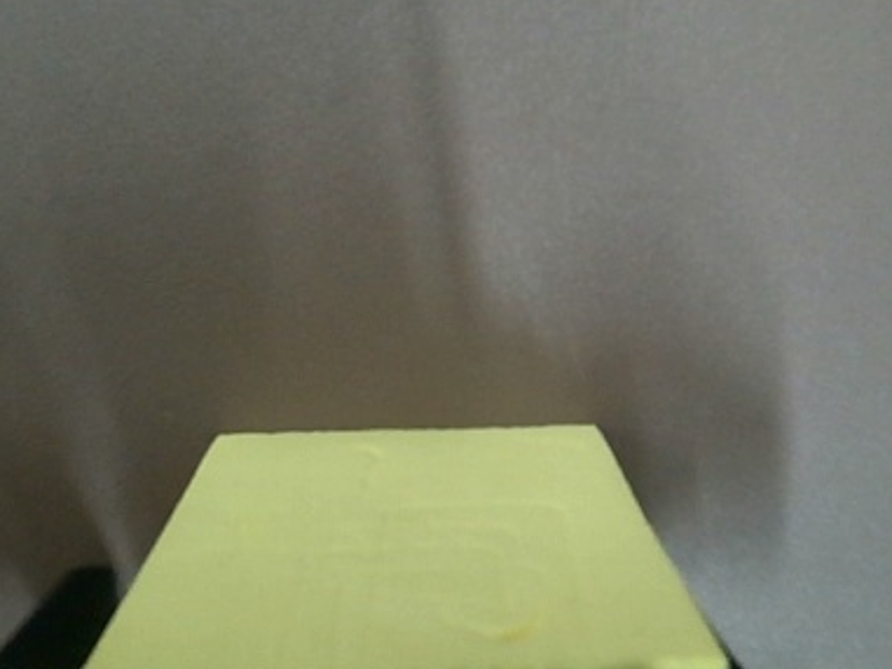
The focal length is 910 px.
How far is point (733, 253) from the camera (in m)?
0.139
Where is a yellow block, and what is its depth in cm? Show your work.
Pixel: (382, 630)
Edge pixels: (108, 630), (708, 630)
Span in pixels = 708 - 108 = 600 px
Actual span: about 6.2 cm
Depth = focal length * actual span / span in pixels = 910 * 6.2 / 600 = 9.4 cm
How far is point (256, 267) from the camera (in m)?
0.137
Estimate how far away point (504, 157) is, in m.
0.135
